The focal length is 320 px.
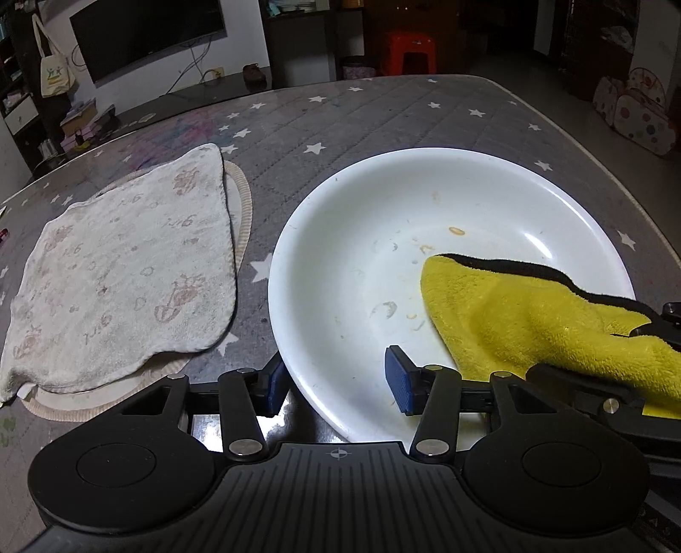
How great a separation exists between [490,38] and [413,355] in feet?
15.15

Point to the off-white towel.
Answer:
(119,272)

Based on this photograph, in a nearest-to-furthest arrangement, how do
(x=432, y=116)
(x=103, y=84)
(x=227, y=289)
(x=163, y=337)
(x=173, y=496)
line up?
(x=173, y=496), (x=163, y=337), (x=227, y=289), (x=432, y=116), (x=103, y=84)

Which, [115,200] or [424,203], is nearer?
[424,203]

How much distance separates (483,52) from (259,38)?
3.04 metres

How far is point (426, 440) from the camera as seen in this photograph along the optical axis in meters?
0.07

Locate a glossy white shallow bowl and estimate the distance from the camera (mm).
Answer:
[447,213], 228 mm

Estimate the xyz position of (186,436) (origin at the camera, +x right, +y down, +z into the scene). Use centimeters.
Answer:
(-3.5, 3.6, 6.0)

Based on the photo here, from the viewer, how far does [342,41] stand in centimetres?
167.4

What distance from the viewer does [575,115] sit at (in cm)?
197.5

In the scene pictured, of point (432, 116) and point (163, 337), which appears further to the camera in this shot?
point (432, 116)

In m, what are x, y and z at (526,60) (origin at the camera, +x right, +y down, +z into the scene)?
(2.610, -3.046, 3.047)

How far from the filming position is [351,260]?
20.6 cm

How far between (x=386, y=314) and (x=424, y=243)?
6.3 cm

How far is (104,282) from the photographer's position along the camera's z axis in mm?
229

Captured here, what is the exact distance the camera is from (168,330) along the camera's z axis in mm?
189

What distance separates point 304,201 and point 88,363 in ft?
0.67

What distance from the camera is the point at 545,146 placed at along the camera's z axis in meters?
0.31

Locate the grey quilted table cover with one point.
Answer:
(383, 115)

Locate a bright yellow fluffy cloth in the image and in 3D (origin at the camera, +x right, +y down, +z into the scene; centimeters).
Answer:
[532,323], at (8.6, 2.0, 12.1)

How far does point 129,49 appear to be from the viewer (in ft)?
4.39
